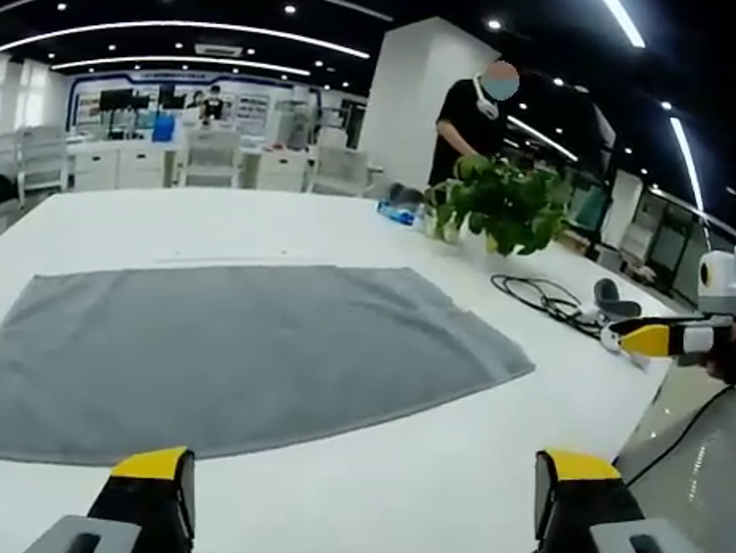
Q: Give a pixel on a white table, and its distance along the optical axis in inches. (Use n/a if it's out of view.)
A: (x=359, y=552), 7 inches
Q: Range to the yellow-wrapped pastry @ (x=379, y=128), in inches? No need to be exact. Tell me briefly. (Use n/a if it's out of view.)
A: n/a
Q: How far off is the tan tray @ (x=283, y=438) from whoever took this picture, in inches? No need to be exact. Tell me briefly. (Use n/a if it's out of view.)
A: n/a
